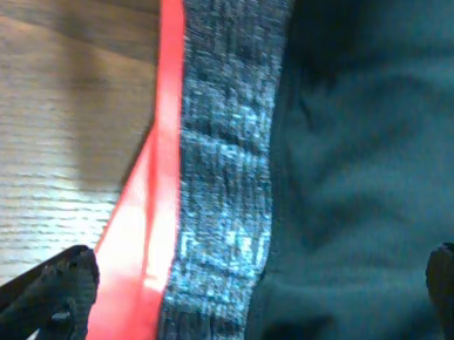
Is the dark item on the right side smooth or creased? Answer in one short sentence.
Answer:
It is creased, with soft folds.
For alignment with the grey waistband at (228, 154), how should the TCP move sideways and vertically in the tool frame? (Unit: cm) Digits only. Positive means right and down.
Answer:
-1.3, -0.2
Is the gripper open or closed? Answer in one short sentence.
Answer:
The gripper is open.
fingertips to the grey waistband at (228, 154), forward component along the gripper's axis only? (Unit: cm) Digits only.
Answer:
5.2
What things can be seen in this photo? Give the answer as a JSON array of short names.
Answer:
["dark cloth", "grey ribbed fabric band", "red fabric", "wooden surface", "black gripper fingers"]
